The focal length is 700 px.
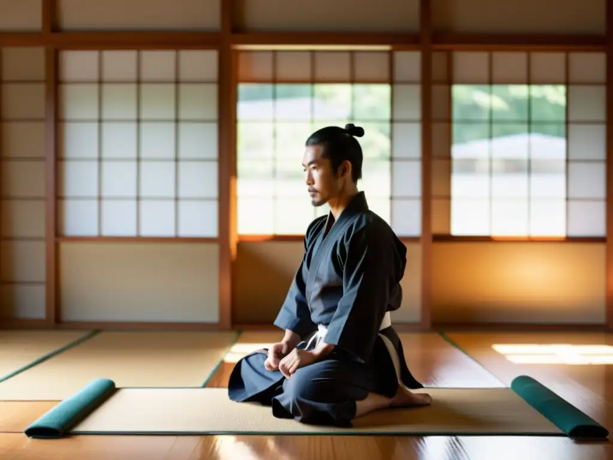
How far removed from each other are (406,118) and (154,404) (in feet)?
10.4

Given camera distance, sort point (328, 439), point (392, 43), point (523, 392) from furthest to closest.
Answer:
point (392, 43)
point (523, 392)
point (328, 439)

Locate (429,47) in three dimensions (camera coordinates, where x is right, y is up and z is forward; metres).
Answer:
(0.90, 1.34, 5.11)

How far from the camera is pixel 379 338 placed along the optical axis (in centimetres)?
281

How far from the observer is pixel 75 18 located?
519 cm

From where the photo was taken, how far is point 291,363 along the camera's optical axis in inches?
103

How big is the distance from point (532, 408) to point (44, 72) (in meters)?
4.18

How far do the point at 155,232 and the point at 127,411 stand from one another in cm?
259

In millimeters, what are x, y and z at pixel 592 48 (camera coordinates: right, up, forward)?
(2138, 1356, 5215)

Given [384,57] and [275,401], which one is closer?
[275,401]

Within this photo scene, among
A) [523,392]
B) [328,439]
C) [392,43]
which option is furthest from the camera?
[392,43]

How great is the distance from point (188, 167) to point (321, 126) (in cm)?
107

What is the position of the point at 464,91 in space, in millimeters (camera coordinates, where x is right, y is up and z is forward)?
(1209, 1058, 5336)

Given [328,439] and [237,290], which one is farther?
[237,290]

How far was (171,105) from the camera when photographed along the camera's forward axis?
17.2ft

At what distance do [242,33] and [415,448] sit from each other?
3630mm

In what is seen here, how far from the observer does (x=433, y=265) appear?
530cm

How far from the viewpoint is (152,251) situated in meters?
5.21

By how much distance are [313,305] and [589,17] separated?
367 cm

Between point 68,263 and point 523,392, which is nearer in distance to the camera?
point 523,392

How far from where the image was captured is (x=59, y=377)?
3.53m

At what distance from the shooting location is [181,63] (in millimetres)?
5238

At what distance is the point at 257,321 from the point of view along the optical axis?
17.5ft
